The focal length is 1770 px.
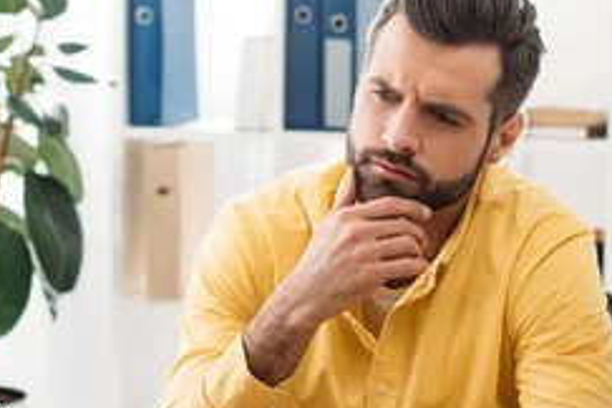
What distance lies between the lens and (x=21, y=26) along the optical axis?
4119 mm

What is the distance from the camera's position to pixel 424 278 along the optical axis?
211 cm

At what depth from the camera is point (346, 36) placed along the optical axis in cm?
370

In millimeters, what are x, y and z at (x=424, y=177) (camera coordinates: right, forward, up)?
(141, 2115, 32)

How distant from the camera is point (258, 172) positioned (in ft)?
13.5

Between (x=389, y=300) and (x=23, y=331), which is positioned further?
(x=23, y=331)

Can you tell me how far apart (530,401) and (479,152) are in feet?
1.08

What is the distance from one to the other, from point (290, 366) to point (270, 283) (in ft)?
0.73

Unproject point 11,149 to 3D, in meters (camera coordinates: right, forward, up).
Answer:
(-0.60, 3.64, 0.11)

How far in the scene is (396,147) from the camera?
2.09 m

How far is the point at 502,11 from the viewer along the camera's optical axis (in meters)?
2.16

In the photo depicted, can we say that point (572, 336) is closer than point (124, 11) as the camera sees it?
Yes

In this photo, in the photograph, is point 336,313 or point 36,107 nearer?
point 336,313

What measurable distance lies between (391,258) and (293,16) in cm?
180

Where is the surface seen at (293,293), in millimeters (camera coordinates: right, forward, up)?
(-14, 1938, -98)

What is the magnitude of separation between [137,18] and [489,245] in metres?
1.80

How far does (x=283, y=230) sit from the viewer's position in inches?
85.3

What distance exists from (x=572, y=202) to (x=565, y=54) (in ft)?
1.08

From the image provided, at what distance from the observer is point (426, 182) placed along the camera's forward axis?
6.96 ft

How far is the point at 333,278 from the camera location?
194cm

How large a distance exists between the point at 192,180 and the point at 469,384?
184 centimetres
